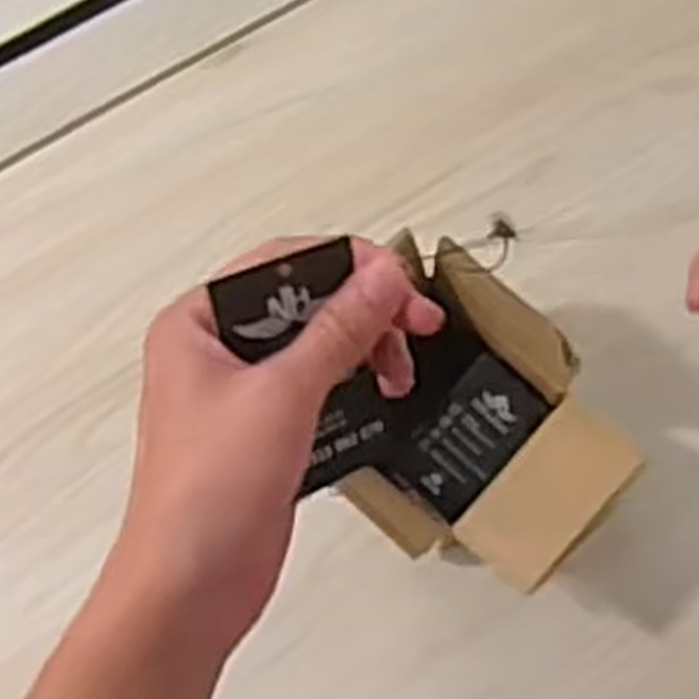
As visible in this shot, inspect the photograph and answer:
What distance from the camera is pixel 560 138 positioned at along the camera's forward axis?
778mm

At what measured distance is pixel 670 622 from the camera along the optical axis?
70.3 cm

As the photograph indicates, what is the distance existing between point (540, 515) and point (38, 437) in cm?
29.9

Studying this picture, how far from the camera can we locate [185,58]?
2.653ft

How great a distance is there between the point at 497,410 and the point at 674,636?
0.504 feet

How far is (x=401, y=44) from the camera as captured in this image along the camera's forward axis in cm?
79.9

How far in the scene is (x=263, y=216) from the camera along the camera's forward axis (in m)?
0.780

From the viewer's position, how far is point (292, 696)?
2.376 ft

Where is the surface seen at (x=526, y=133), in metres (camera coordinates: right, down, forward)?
(0.110, -0.135, 0.782)

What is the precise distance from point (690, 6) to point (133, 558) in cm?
56.5

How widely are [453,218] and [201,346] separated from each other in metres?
0.386

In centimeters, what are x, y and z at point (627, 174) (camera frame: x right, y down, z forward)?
(17.0, -10.7, 76.6)

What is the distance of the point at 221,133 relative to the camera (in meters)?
0.793

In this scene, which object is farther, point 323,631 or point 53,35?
point 53,35

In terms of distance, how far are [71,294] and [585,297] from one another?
1.009ft

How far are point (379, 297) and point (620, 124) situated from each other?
41.2 cm

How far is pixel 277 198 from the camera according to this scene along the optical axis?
2.567 ft

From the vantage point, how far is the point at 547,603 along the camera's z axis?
712 mm

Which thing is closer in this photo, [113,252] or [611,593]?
[611,593]

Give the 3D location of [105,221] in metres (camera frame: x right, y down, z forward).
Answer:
(-0.148, -0.079, 0.785)

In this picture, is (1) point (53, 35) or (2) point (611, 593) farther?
(1) point (53, 35)
